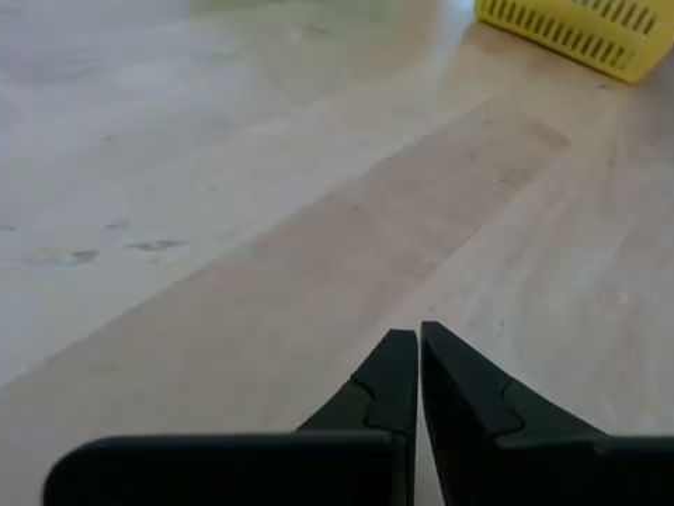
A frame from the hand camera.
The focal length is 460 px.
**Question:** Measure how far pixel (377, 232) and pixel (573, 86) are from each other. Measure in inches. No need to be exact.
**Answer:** The real-world distance between pixel (377, 232) and pixel (573, 86) is approximately 8 inches.

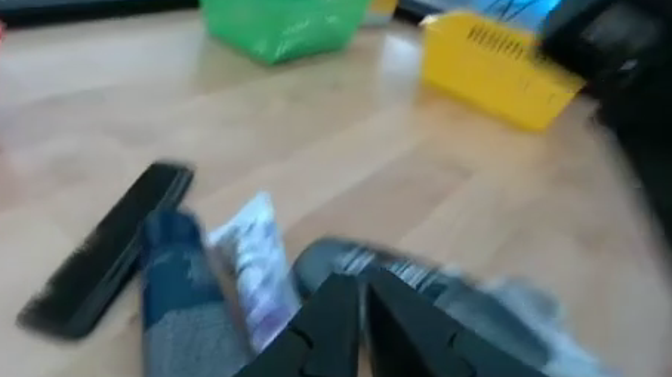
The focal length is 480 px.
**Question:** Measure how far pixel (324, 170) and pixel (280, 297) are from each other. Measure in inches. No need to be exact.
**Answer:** The real-world distance between pixel (324, 170) and pixel (280, 297) is approximately 5 inches.

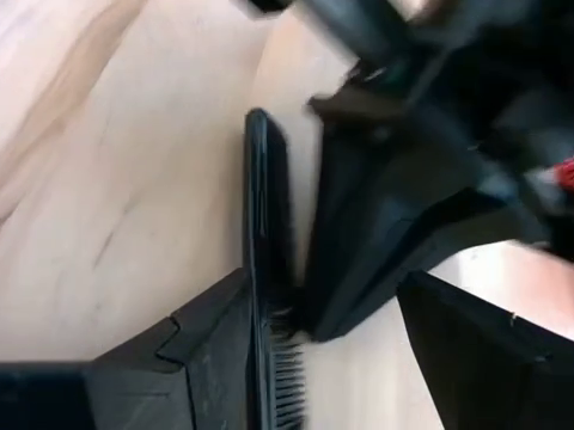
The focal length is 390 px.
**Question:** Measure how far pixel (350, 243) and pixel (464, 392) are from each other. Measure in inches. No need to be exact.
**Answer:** The real-world distance between pixel (350, 243) and pixel (464, 392) is approximately 2 inches.

